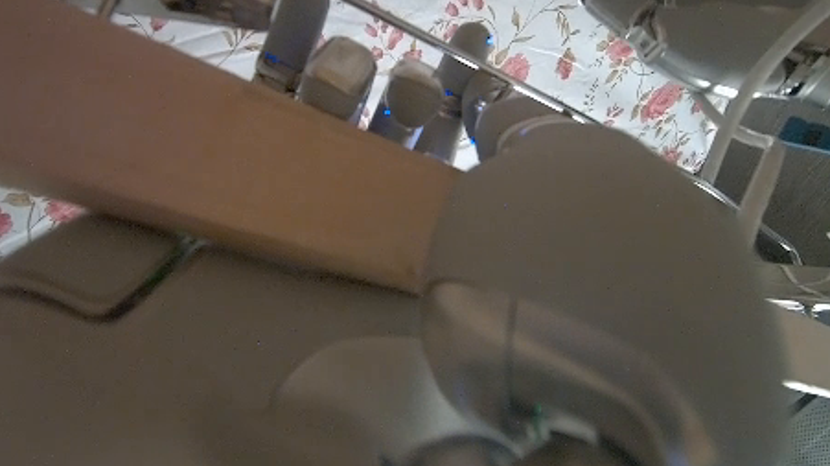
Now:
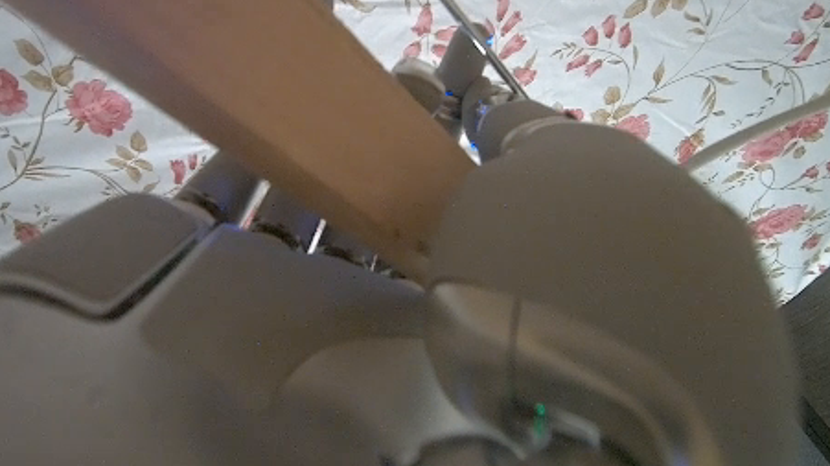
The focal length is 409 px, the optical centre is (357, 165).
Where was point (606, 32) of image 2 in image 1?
[462, 2]
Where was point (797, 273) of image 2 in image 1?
[699, 134]
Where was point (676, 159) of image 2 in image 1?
[560, 78]
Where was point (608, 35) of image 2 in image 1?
[464, 4]
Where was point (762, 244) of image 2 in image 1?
[660, 121]
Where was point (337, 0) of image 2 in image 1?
[245, 50]
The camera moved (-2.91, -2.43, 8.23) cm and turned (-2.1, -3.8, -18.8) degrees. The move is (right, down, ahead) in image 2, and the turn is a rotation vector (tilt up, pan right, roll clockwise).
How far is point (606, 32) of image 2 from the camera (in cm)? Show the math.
Same point in image 1: (462, 2)
Lens distortion: small, but non-square pixels can throw off triangulation
Estimated depth ≈ 40.7 cm
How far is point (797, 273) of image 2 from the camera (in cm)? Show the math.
Same point in image 1: (699, 134)
Lens distortion: small
With the camera's turn undone = (699, 134) rotated by (2.1, 3.8, 18.8) degrees = (740, 240)
Shift in x = 740 - 797 = -57 px
Pixels from centre = 740 - 357 = 383 px
Depth = (focal length · move right - pixels from centre · move ahead) / shift = (409 · (-2.91) - 383 · 8.23) / (-57) = (-1190.19 - 3152.09) / (-57) = -4342.28 / (-57) = 76.2 cm
